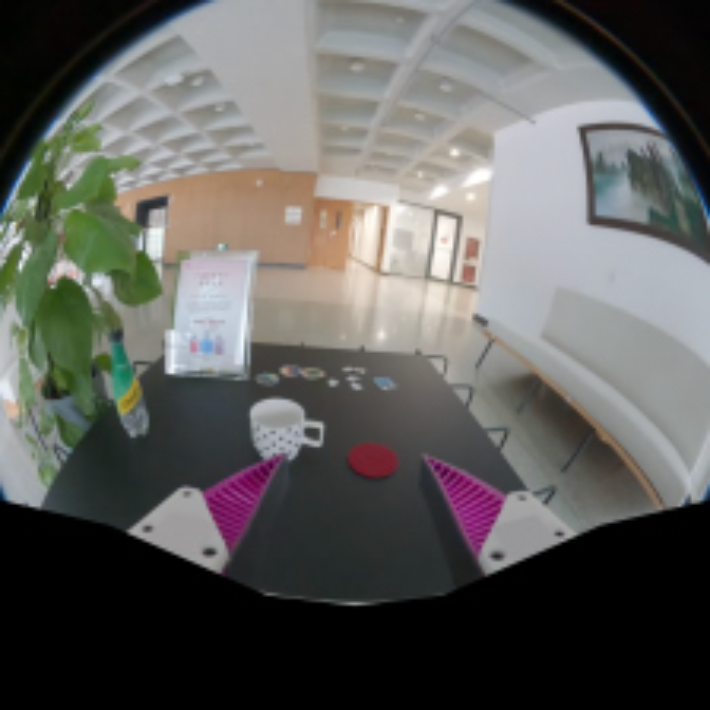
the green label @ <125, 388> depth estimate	1.1 feet
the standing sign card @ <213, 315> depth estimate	2.1 feet
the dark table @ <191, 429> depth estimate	1.5 feet
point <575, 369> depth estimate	3.5 feet
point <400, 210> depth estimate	21.8 feet
